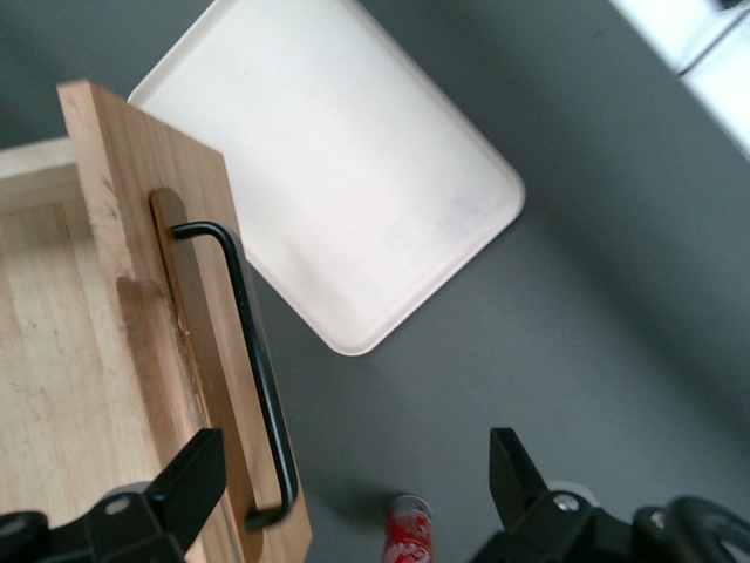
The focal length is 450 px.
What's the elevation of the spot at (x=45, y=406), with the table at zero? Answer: 223 millimetres
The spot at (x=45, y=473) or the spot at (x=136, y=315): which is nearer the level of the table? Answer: the spot at (x=45, y=473)
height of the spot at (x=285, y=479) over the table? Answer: 284 millimetres
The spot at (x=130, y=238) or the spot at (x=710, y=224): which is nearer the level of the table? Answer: the spot at (x=710, y=224)
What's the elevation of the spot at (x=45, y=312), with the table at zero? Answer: 222 millimetres
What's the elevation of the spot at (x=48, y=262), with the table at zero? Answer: 223 millimetres
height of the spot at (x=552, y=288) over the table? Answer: 0 millimetres
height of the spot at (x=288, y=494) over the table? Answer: 285 millimetres
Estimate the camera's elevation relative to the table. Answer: 494 millimetres
